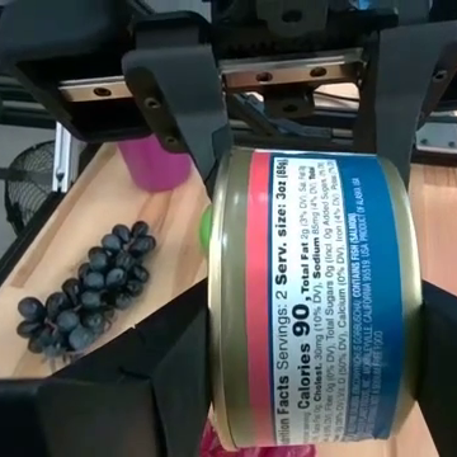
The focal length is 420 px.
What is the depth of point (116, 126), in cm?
17.4
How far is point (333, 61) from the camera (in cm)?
14.6
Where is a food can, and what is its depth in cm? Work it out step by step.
Location: (316, 278)
Edges: (208, 300), (420, 292)
Size in the image = √((420 - 208)² + (300 - 292)²) = 212 px
Real size ≈ 4.5 cm
Distance = focal length × real size / size in the image = 420 × 4.5 / 212 = 8.9 cm
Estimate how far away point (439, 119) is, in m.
0.492
